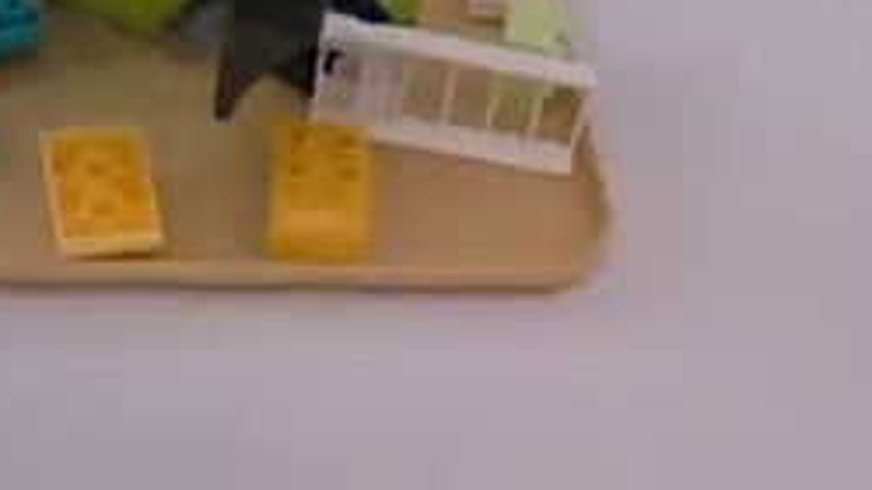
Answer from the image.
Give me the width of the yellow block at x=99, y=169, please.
Approximately 32 mm.
